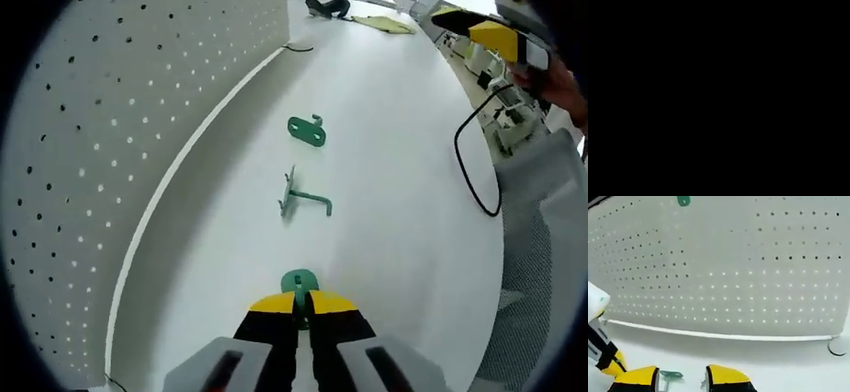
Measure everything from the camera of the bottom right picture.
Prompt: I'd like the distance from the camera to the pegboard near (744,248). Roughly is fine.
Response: roughly 30 centimeters

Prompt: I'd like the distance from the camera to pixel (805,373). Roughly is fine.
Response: roughly 26 centimeters

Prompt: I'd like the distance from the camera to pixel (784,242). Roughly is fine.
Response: roughly 28 centimeters

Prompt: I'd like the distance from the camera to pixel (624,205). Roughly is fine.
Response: roughly 31 centimeters

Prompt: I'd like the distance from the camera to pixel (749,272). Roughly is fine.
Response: roughly 31 centimeters

